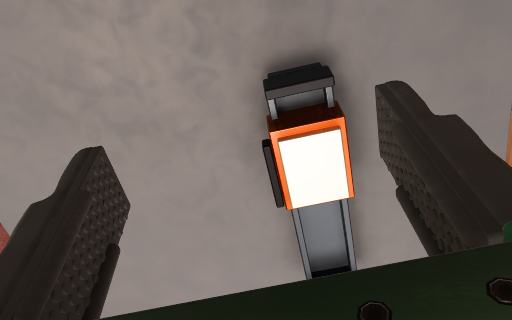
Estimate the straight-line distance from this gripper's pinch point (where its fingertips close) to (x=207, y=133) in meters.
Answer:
0.274

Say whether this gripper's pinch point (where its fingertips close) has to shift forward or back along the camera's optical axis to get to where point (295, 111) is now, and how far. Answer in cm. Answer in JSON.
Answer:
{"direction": "forward", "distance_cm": 24.0}

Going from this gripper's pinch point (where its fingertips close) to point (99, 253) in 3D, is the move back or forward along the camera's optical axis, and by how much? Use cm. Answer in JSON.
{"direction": "back", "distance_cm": 2.3}

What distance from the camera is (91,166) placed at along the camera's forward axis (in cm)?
13.8

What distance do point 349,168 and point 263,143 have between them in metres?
0.085

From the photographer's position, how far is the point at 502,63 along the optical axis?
398 mm

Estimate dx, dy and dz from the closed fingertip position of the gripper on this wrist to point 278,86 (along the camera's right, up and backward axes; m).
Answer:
(0.023, 0.058, -0.207)

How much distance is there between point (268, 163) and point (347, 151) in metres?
0.072

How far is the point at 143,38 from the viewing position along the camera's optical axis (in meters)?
0.372

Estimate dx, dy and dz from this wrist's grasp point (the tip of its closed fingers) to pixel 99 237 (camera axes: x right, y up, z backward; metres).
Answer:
(-0.044, -0.028, 0.022)

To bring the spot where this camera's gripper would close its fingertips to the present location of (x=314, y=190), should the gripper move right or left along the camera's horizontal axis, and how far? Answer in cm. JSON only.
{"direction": "right", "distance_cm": 5.8}

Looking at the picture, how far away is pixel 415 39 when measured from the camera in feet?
1.256

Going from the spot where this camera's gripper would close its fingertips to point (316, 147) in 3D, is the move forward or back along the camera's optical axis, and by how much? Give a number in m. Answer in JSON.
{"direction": "forward", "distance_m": 0.219}

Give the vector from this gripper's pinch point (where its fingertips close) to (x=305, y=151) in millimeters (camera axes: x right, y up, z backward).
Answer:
(47, 4, -220)

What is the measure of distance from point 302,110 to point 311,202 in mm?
87

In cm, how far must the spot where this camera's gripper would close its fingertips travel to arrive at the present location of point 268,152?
22.2

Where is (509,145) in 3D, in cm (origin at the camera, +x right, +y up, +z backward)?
(76.8, 4.4, -129.7)

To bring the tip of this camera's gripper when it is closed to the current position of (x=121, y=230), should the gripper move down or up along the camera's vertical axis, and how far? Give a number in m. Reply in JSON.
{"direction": "down", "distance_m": 0.028}

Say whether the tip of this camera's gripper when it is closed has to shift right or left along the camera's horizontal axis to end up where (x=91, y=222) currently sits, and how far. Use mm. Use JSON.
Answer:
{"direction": "left", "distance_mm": 45}

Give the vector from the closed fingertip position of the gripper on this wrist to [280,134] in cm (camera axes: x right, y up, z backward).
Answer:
(2.6, 1.8, -22.0)
